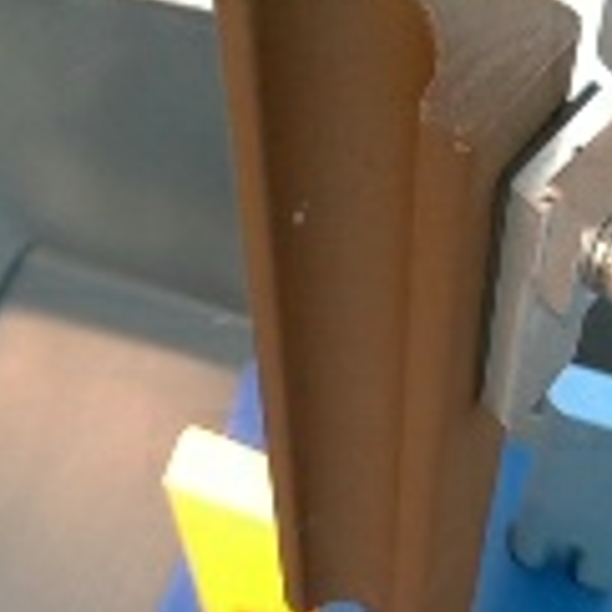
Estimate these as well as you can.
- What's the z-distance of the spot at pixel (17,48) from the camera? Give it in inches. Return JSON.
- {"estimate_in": 20.2}
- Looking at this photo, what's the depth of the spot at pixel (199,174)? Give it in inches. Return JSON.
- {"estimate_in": 19.8}
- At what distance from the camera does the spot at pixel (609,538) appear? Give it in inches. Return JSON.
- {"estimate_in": 13.8}
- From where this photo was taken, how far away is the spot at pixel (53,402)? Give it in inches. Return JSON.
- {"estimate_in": 20.4}
